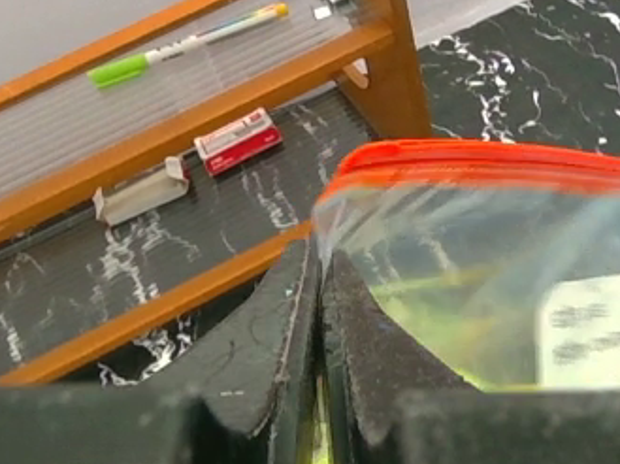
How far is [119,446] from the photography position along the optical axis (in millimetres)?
33

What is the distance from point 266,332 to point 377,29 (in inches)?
15.04

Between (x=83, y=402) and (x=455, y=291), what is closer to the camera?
(x=83, y=402)

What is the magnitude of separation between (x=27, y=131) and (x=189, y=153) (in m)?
0.19

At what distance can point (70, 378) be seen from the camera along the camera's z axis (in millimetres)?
544

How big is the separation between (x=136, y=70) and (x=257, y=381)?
44.5cm

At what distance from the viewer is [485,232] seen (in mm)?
167

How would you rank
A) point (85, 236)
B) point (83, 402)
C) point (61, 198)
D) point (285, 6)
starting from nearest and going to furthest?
point (83, 402) → point (61, 198) → point (285, 6) → point (85, 236)

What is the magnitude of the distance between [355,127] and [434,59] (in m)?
0.11

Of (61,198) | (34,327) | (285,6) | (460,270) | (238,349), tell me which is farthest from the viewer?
(34,327)

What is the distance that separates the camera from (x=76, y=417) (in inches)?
1.34

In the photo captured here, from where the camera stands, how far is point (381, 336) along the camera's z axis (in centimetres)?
9.6

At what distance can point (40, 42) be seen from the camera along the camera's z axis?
1.914 ft

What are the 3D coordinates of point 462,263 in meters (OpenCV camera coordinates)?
(0.035, 0.007, 0.170)

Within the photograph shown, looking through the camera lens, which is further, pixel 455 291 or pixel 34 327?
pixel 34 327

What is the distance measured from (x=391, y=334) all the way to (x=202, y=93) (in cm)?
38.8

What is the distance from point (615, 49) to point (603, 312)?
488 mm

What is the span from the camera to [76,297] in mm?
593

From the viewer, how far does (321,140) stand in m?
0.63

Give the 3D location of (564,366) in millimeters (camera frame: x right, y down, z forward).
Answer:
(66, 35, 194)

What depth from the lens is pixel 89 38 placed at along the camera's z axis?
59.7cm

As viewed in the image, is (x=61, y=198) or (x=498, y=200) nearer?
(x=498, y=200)

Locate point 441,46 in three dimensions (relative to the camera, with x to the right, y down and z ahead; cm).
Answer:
(12.3, -17.3, 67.4)
